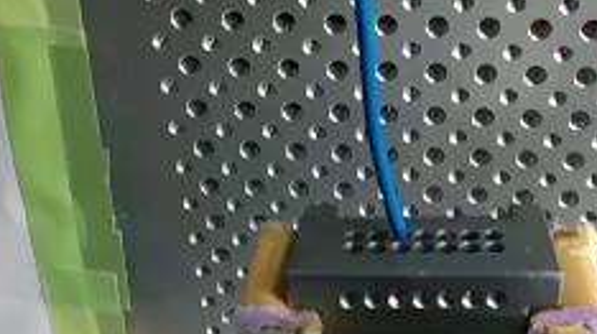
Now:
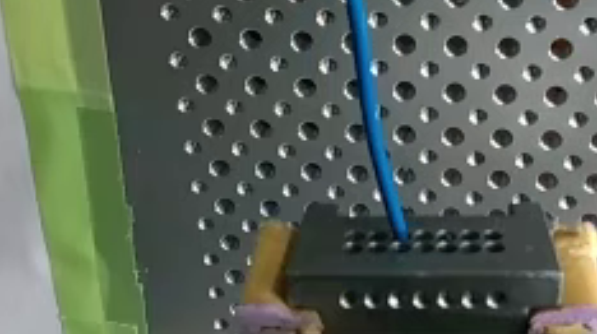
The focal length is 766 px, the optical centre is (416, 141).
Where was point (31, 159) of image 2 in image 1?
[2, 100]
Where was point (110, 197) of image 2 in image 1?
[86, 140]
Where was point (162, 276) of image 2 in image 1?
[140, 222]
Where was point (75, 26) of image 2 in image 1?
out of view
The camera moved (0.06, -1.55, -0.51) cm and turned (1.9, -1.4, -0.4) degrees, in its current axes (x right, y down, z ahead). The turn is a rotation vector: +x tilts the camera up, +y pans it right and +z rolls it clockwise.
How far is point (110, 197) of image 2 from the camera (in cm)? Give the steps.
In image 1: (86, 140)
Lens distortion: small
With the camera's turn undone = (86, 140) rotated by (-1.9, 1.4, 0.4) degrees = (108, 163)
Parallax in y = 163 - 197 = -34 px
Pixels from centre = 163 - 141 = 22 px
Depth = (focal length × move down - pixels from centre × move ahead) / parallax = (766 × (-1.55) - 22 × (-0.51)) / (-34) = (-1187.3 - (-11.22)) / (-34) = -1176.08 / (-34) = 34.6 cm
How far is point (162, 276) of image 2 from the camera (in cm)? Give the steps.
In image 1: (140, 222)
Lens distortion: small
With the camera's turn undone = (140, 222) rotated by (-1.9, 1.4, 0.4) degrees = (159, 245)
Parallax in y = 245 - 276 = -31 px
Pixels from centre = 245 - 141 = 104 px
Depth = (focal length × move down - pixels from centre × move ahead) / parallax = (766 × (-1.55) - 104 × (-0.51)) / (-31) = (-1187.3 - (-53.04)) / (-31) = -1134.26 / (-31) = 36.6 cm
